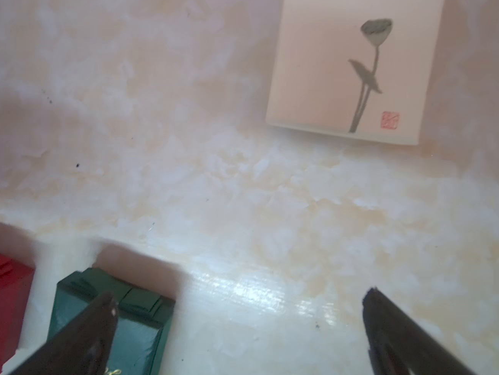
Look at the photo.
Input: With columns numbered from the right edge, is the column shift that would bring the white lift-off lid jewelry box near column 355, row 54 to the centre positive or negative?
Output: positive
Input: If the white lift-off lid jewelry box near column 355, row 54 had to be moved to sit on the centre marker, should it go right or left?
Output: left
